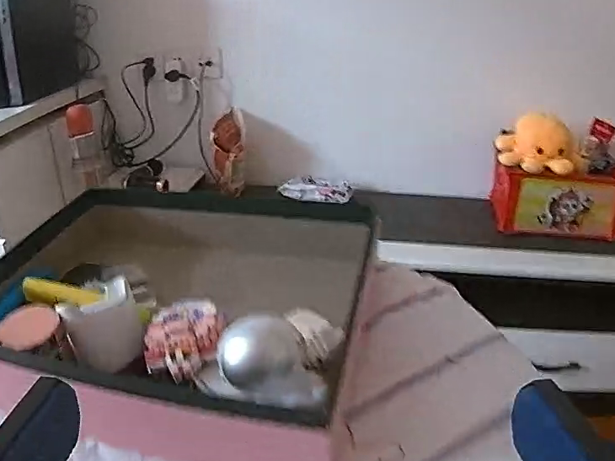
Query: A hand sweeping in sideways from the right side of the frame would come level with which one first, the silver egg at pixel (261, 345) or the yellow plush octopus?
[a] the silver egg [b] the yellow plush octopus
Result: b
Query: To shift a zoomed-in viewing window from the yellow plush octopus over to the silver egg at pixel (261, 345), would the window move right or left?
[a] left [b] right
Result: a
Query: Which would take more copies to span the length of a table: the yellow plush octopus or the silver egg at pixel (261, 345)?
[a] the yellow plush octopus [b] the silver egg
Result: b
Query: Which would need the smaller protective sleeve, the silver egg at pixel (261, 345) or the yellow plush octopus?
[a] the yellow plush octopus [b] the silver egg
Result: b
